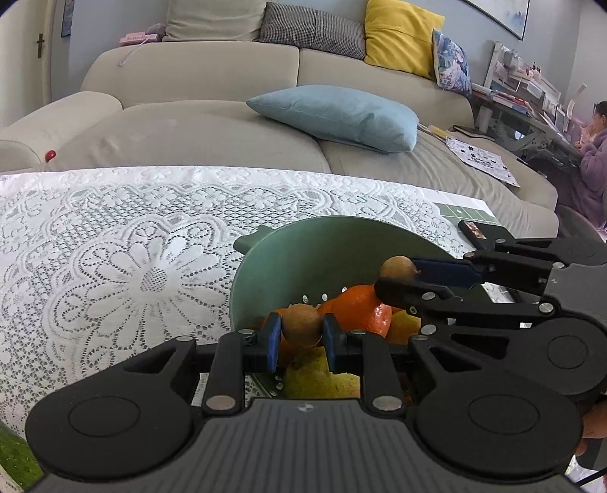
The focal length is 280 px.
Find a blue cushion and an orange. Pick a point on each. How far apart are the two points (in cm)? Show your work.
Blue cushion: pixel (344, 115), depth ≈ 63.4 cm
Orange: pixel (357, 308), depth ≈ 17.9 cm
Offset across the image ≈ 38.1 cm
Depth offset = 63.4 - 17.9 = 45.5 cm
Total distance = √(offset across the image² + depth offset²) = √(38.1² + 45.5²) = 59.3 cm
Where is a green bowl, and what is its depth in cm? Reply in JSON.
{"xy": [308, 259], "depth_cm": 23.8}
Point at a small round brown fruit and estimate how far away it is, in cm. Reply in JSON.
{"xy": [399, 267], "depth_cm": 17.6}
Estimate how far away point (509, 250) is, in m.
0.146
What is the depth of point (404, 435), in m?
0.047
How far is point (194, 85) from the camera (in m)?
0.935
